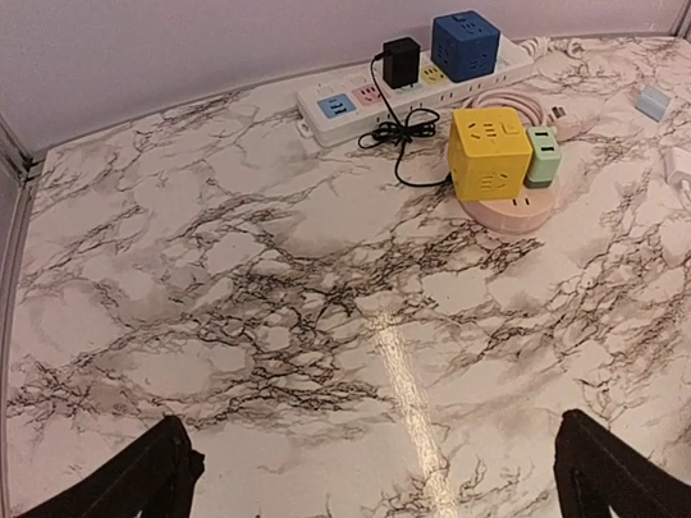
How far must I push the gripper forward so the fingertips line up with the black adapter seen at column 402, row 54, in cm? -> Approx. 41cm.
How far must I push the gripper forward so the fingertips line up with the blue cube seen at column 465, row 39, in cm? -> Approx. 41cm.
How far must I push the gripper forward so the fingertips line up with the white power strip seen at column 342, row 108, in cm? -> Approx. 40cm.
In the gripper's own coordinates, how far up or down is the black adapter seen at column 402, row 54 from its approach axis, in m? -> Up by 0.07m.
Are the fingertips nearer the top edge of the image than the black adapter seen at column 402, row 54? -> No.
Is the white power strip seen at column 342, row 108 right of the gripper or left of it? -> Left.
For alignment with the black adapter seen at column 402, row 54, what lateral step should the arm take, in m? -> Right by 0.03m.
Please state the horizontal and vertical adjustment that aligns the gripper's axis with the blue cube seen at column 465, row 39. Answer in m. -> Right by 0.10m, then up by 0.08m.
